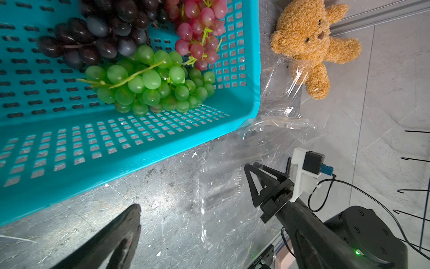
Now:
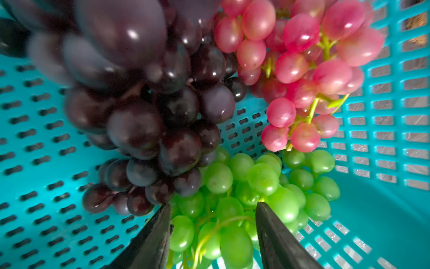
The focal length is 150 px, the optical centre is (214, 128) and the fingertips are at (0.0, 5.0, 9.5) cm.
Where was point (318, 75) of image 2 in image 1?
[203, 14]
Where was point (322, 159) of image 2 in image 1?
[209, 74]
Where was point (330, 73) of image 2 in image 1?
[207, 13]
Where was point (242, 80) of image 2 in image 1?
[167, 12]
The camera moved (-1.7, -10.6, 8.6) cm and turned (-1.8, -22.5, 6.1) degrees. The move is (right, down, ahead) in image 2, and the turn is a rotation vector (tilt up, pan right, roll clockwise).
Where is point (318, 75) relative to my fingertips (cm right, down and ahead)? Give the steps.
Same point in image 1: (203, 14)
Lens distortion: small, but non-square pixels can throw off triangulation
Estimated depth ≈ 8.3 cm
Right of the camera = (x - centre x) × depth / focal length = (318 - 214) × 8.3 / 150 = 5.8 cm
Down from the camera = (y - centre y) × depth / focal length = (75 - 128) × 8.3 / 150 = -2.9 cm
Offset = (right, down, depth) - fingertips = (5.8, -2.9, 8.3) - (0.0, 5.0, 9.5) = (5.8, -7.9, -1.2) cm
Would the fingertips close on that exact spot? no
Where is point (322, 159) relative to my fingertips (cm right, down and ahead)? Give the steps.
Same point in image 1: (209, 74)
Lens distortion: small, but non-square pixels can throw off triangulation
Estimated depth ≈ 12.3 cm
Right of the camera ≈ 8.9 cm
Down from the camera ≈ 2.3 cm
Offset = (right, down, depth) - fingertips = (8.9, 2.3, 12.3) - (0.0, 5.0, 9.5) = (8.9, -2.7, 2.8) cm
Would the fingertips close on that exact spot? no
